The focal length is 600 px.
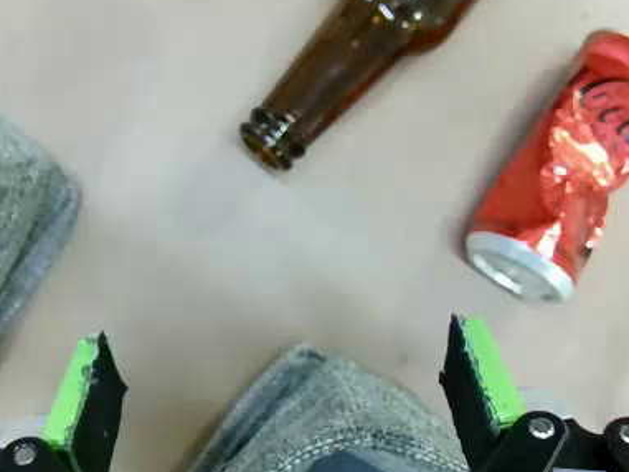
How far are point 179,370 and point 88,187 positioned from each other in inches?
3.34

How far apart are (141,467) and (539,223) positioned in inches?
7.55

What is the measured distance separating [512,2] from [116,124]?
0.204 m

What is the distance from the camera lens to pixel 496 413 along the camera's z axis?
108 millimetres

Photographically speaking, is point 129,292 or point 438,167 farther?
point 438,167

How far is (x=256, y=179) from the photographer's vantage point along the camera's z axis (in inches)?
9.89

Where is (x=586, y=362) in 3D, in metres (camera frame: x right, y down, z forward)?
(0.139, 0.065, 0.282)

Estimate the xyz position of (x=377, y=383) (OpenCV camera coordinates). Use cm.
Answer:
(2.6, 6.0, 23.9)

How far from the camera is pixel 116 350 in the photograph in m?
0.236

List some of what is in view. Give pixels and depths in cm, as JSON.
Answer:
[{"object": "crushed shiny red can", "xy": [568, 164], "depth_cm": 23.6}, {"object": "grey basket", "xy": [312, 426], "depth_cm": 16.4}]

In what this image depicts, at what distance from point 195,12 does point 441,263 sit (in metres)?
0.156

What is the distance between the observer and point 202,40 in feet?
0.816

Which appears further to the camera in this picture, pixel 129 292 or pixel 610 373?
pixel 610 373

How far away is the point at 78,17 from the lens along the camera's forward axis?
23.8cm

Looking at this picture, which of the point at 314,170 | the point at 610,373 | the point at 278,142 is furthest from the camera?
the point at 610,373

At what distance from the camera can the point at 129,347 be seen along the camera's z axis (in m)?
0.237

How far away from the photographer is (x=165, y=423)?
9.40 inches

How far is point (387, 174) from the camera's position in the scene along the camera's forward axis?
0.864 feet
